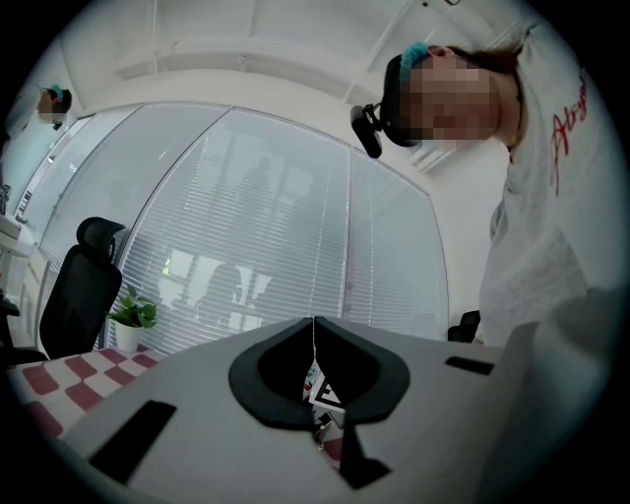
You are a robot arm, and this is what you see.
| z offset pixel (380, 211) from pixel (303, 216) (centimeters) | 23.0 |
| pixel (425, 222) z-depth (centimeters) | 122.5 |
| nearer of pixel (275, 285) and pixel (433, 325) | pixel (275, 285) |
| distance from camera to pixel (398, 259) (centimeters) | 93.5 |
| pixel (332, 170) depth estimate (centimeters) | 99.0 |
